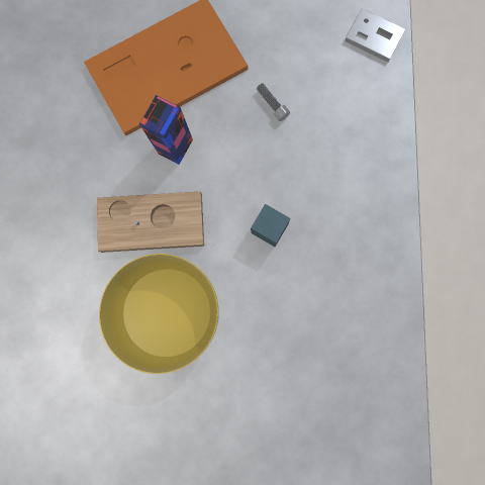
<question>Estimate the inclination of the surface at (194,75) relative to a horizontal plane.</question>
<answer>~0°</answer>
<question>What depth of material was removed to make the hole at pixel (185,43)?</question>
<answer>~0.3 cm</answer>
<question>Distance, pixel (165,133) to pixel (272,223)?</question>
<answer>~16.0 cm</answer>
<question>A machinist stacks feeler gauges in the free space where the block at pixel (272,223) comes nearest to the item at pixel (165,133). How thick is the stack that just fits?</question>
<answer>~12.5 cm</answer>
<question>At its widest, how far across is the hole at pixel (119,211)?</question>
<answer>~2.7 cm</answer>
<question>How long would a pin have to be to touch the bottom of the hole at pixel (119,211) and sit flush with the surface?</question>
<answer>~0.5 cm</answer>
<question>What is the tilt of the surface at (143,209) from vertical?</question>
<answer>~90°</answer>
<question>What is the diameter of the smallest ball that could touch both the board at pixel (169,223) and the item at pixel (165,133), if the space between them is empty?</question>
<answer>~4.0 cm</answer>
